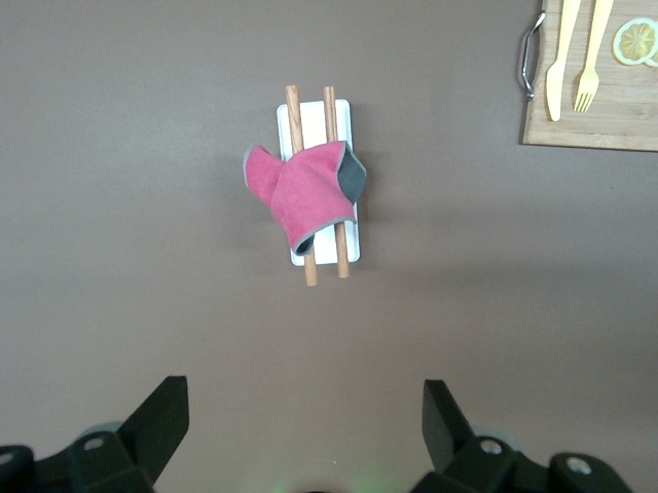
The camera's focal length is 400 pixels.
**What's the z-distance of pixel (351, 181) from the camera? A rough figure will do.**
Its depth is about 51 centimetres.

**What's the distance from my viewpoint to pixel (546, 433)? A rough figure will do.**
Approximately 68 centimetres.

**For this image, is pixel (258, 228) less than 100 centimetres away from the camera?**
Yes.

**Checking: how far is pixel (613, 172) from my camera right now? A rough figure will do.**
About 60 centimetres.

